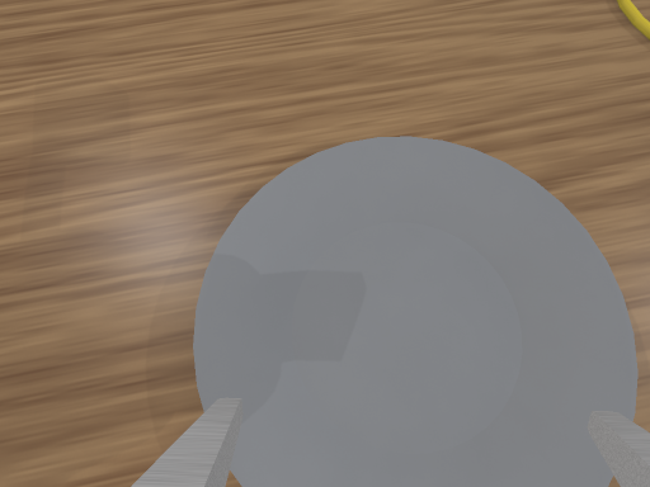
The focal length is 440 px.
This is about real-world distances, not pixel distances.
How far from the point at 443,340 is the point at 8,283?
21.9 cm

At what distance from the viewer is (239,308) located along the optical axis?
0.663ft

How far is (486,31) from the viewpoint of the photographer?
0.28 metres

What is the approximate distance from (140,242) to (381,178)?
131mm

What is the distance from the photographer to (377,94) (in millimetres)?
264

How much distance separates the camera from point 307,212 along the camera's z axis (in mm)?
222

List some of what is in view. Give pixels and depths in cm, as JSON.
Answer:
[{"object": "plate", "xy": [413, 326], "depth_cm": 20.9}]

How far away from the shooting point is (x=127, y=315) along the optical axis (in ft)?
0.71

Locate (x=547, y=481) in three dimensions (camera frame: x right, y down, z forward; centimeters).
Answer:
(9.0, 9.6, 17.6)

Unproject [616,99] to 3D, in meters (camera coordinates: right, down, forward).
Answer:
(0.175, -0.087, 0.263)

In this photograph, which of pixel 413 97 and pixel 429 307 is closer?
pixel 429 307

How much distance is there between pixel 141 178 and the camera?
243 mm

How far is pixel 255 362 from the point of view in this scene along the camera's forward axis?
0.645ft

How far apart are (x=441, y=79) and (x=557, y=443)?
20.5cm

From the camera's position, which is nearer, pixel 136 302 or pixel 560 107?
pixel 136 302

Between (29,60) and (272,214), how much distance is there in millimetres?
196

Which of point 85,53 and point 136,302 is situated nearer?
point 136,302

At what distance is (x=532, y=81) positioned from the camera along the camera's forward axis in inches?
10.53
